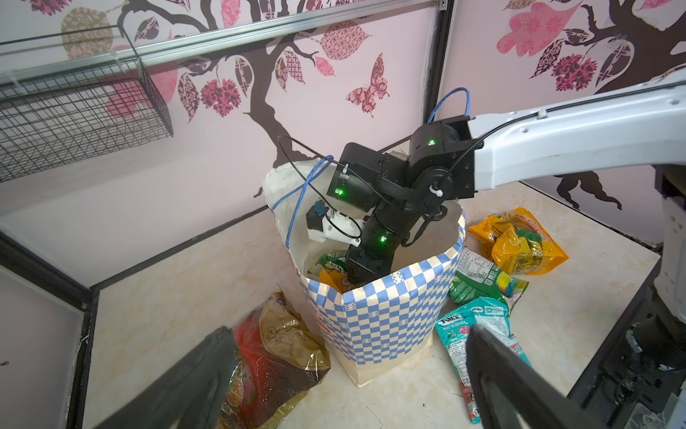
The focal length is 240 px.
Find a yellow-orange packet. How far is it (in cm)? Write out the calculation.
Location: (518, 245)
Opposite edges: (495, 263), (540, 224)
Size in the image = √((540 − 495)² + (263 − 224)²) = 60 px
Real size ≈ 13.0 cm
Distance from the camera = focal length × real size / size in the image = 240 × 13.0 / 60 = 52.0 cm
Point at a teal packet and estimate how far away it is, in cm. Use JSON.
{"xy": [484, 311], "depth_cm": 44.2}
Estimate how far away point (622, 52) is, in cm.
51.6
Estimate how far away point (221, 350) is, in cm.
8.8
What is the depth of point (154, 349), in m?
0.48
